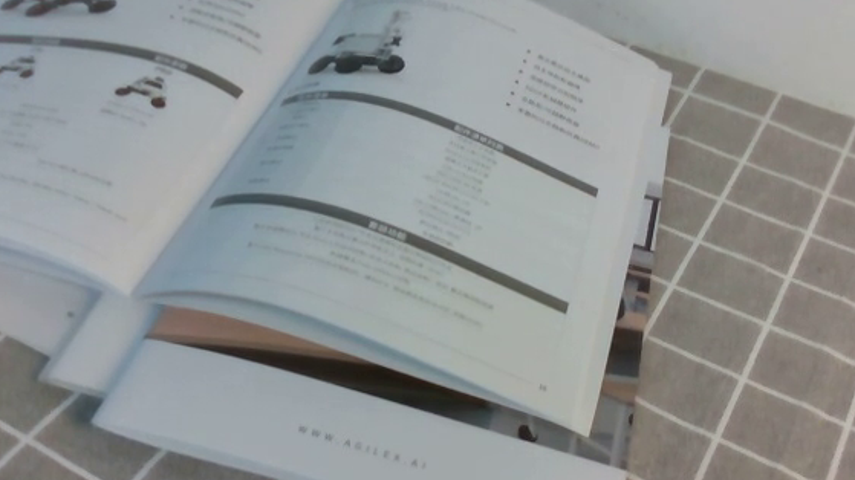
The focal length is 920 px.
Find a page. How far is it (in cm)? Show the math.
Location: (435, 193)
Opposite edges: (263, 123), (632, 237)
Apparent span = sqrt((632 - 263)^2 + (237 - 123)^2) = 386 px
Actual span ≈ 20.0 cm
Depth = focal length * actual span / apparent span = 920 * 20.0 / 386 = 47.7 cm
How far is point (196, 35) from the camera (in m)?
0.524
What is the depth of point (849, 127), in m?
0.566
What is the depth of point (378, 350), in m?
0.395
